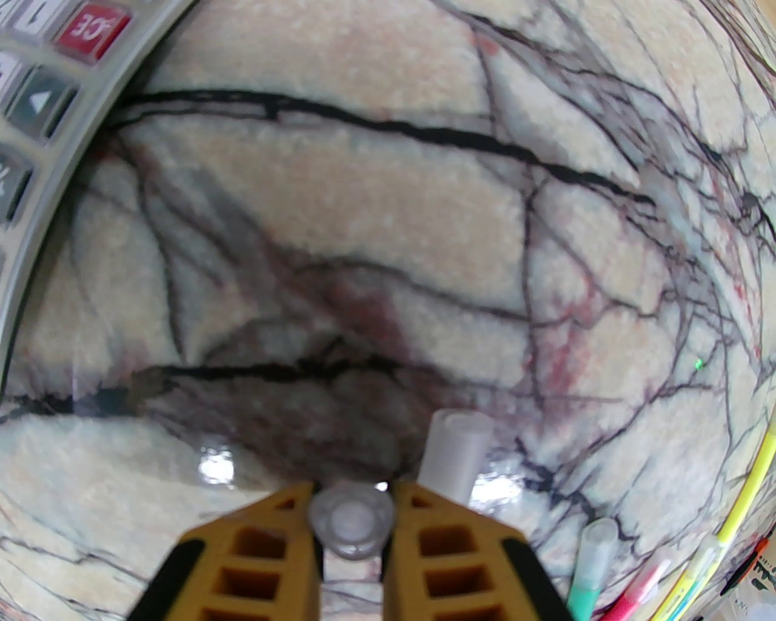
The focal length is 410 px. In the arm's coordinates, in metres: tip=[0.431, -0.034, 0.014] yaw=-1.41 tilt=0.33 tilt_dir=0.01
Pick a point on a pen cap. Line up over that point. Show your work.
Pen cap: pixel (350, 526)
Spot straight below the gripper: (330, 474)
Offset right in the image ~ 0.003 m
Offset up in the image ~ 0.010 m (as if seen from straight overhead; perspective puts the point's pixel below the landing spot)
Image right, in the arm's axes = (cos(yaw), sin(yaw)) = (cos(-1.41), sin(-1.41)) = (0.160, -0.987)
Image up, in the arm's axes = (-sin(yaw), cos(yaw)) = (0.987, 0.160)
Move = offset right * image right + offset up * image up = 0.003 * (0.160, -0.987) + 0.010 * (0.987, 0.160) = (0.010, -0.001) m
New position = tip + move = (0.431, -0.034) + (0.010, -0.001) = (0.441, -0.035) m
Length of the move = sqrt(0.010**2 + (-0.001)**2) = 0.010 m
Lined up before moving (within 0.02 m)? 0.010 < 0.02, so yes
